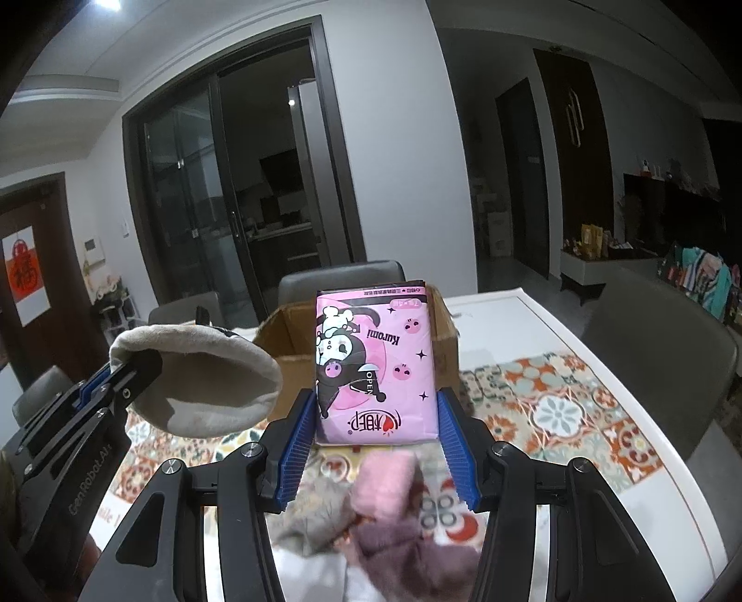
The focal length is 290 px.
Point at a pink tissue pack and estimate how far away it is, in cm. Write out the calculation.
Position in the image: (374, 348)
Endpoints: (368, 288), (378, 444)
Span in pixels = √((378 − 368)² + (444 − 288)²) = 156 px
Physical span ≈ 6.8 cm
Distance = focal length × physical span / span in pixels = 290 × 6.8 / 156 = 12.6 cm
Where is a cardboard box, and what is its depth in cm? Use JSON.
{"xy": [287, 335], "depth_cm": 41.8}
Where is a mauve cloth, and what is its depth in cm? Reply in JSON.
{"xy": [390, 550], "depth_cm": 17.7}
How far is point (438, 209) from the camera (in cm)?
135.6
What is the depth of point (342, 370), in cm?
11.7
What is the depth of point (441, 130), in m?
1.172
